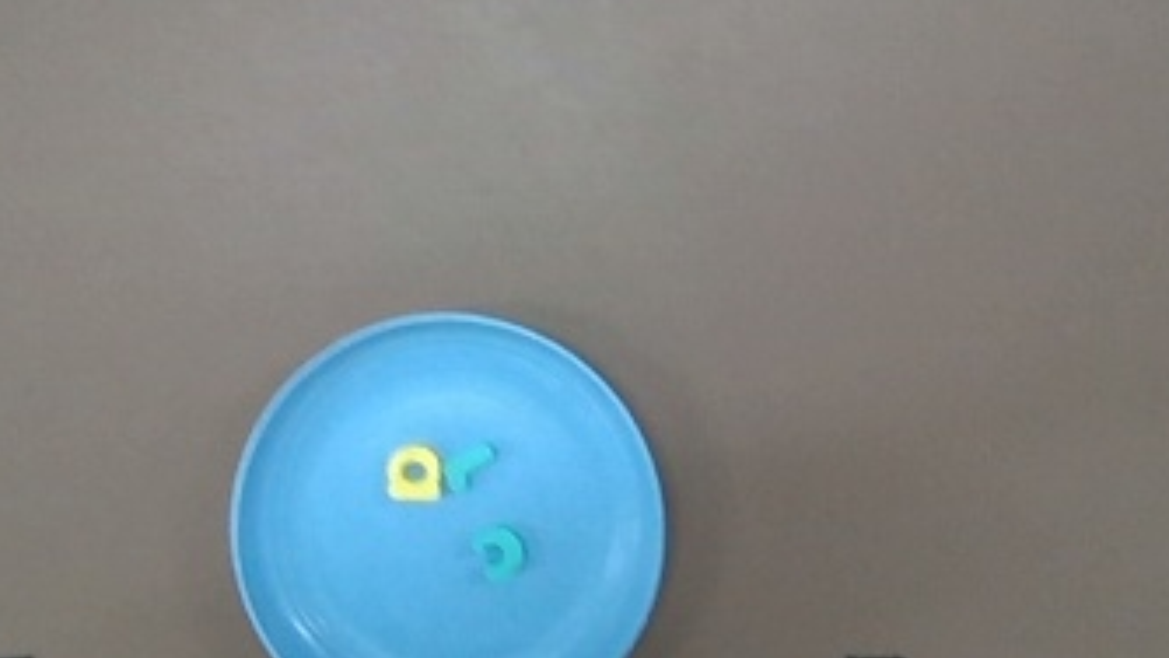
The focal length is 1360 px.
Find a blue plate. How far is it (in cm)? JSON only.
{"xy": [446, 491], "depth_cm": 63.6}
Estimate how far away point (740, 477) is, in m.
0.639
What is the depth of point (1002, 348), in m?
0.637
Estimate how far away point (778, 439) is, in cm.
63.9
